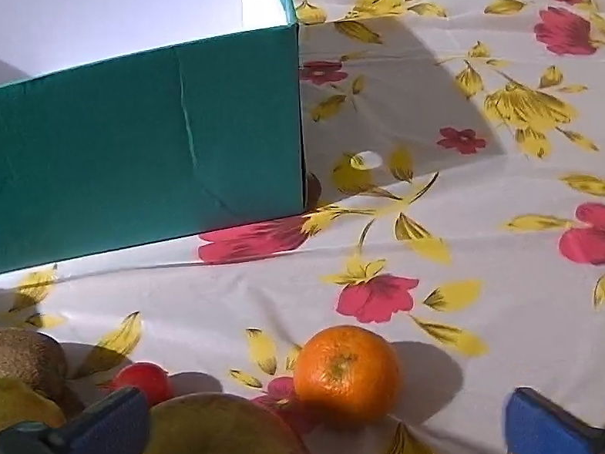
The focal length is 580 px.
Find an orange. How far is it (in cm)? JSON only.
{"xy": [348, 374], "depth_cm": 20.4}
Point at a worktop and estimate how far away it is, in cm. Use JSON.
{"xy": [587, 169], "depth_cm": 33.8}
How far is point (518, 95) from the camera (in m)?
0.395
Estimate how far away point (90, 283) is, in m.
0.273
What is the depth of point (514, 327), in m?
0.257
